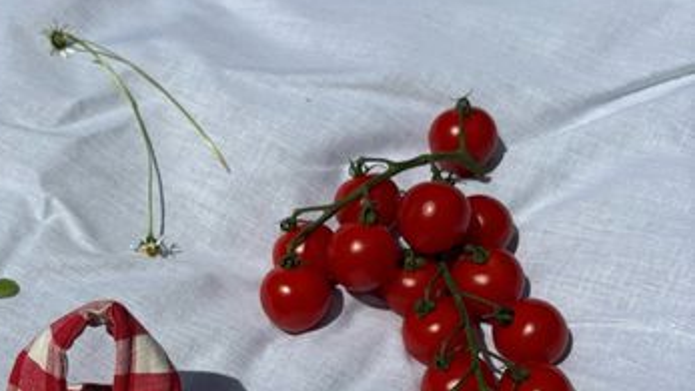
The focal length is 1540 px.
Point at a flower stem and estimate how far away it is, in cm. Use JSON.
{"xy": [143, 133], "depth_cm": 61.3}
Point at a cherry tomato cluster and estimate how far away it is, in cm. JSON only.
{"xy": [449, 323], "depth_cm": 53.0}
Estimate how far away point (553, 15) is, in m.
0.612
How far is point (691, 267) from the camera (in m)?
0.553
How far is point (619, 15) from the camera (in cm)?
61.0
